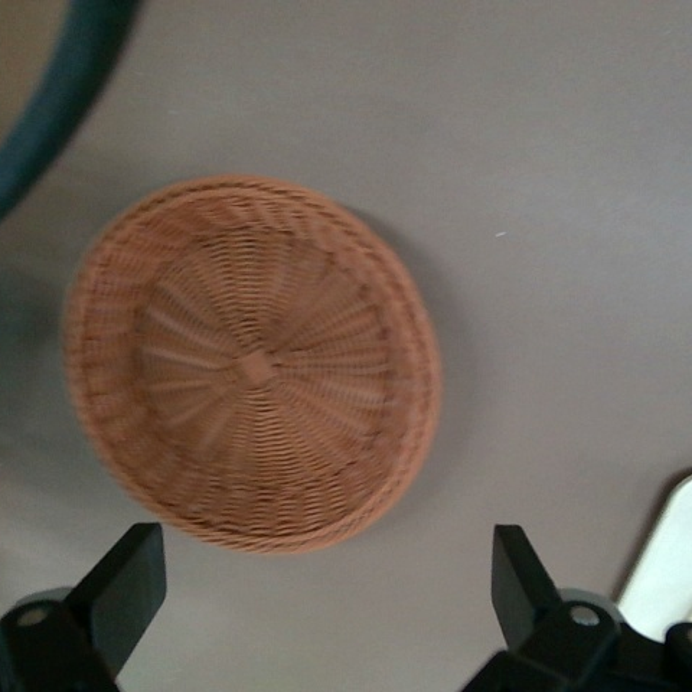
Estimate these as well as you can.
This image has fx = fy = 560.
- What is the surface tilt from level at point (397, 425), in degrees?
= 61
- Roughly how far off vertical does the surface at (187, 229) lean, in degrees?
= 32
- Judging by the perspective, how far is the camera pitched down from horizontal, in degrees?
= 72
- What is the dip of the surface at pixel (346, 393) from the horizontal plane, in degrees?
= 2
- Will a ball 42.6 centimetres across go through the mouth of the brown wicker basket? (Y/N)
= N
